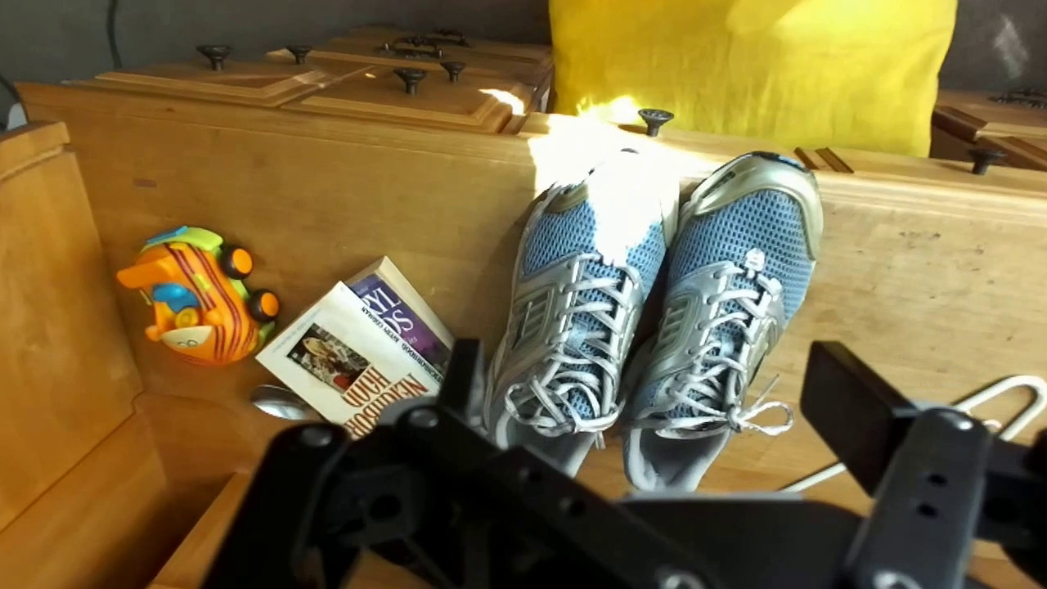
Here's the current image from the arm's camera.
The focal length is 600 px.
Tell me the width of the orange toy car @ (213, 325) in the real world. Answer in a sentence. The width across the orange toy car @ (213, 325) works out to 8.5 cm.
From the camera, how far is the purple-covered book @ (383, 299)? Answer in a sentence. Looking through the camera, the purple-covered book @ (383, 299) is about 48.3 cm away.
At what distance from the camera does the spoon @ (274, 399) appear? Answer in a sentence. The depth of the spoon @ (274, 399) is 57.0 cm.
